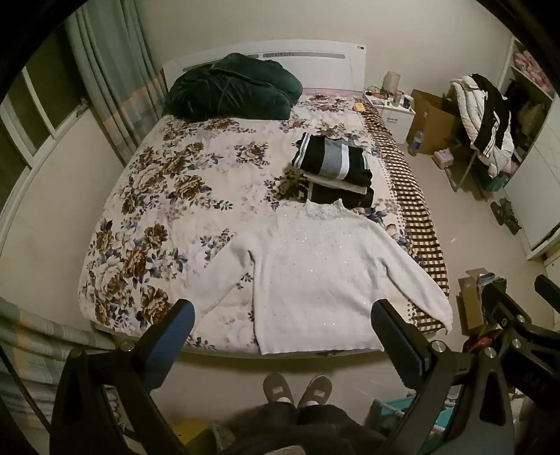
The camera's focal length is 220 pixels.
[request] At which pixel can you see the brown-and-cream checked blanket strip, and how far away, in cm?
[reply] (413, 196), 80.8 centimeters
